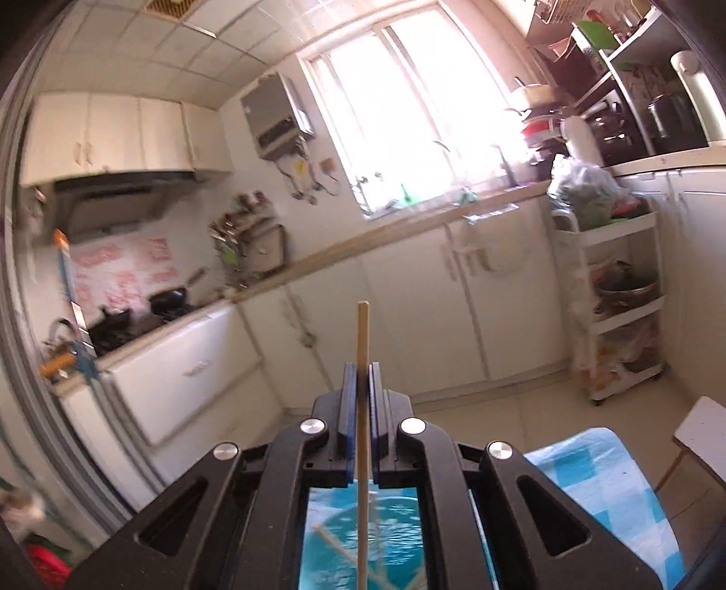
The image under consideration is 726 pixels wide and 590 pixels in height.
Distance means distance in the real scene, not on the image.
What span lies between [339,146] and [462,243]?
3.494ft

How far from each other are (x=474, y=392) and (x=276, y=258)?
1.37 metres

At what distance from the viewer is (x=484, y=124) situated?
1228mm

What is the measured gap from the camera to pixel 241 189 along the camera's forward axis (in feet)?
5.69

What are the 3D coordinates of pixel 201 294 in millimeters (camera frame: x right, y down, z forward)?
(-1128, -68, 1719)

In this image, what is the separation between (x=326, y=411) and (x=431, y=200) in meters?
1.53

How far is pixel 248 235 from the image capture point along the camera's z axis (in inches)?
68.28

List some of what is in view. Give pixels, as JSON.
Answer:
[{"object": "range hood", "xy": [108, 199]}, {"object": "bright window", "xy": [408, 113]}, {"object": "white tiered storage cart", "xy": [622, 295]}, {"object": "grey wall-mounted water heater", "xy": [277, 118]}]

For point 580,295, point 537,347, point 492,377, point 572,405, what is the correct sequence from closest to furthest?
point 580,295, point 572,405, point 537,347, point 492,377

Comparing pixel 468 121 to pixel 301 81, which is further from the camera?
pixel 301 81

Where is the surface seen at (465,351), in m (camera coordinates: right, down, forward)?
(0.414, 0.190, 1.063)

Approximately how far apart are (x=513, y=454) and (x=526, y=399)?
1.12 meters

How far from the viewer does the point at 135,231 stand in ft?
4.31

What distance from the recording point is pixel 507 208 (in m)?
0.74

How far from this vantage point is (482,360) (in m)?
1.05

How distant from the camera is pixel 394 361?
118.3cm

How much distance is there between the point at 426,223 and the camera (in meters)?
0.97

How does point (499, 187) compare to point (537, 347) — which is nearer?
point (537, 347)
